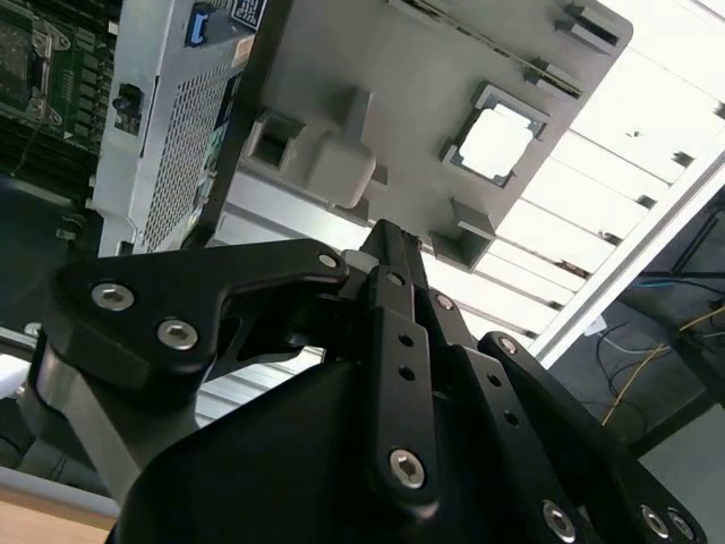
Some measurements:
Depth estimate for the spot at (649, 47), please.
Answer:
30.8 cm
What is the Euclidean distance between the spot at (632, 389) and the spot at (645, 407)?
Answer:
12.2 cm
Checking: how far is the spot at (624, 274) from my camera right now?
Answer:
40.2 cm
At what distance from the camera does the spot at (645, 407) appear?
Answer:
164.8 cm
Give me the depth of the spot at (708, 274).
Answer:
118.2 cm
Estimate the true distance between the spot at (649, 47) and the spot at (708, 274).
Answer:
114.8 cm
